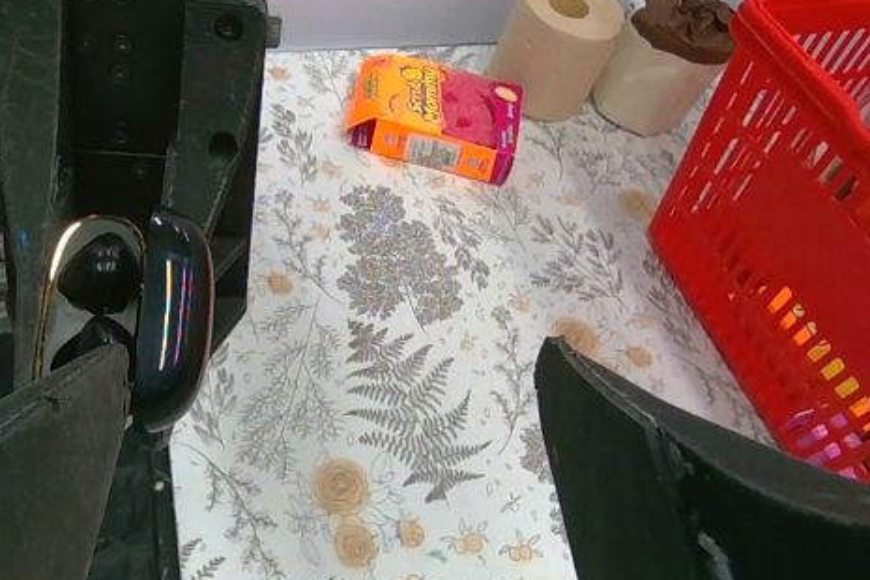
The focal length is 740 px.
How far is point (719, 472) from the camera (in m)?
0.082
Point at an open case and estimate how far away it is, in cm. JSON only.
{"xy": [167, 320], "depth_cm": 16.0}
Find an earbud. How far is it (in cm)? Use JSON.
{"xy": [100, 272], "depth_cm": 17.1}
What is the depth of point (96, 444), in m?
0.128
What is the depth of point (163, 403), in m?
0.159
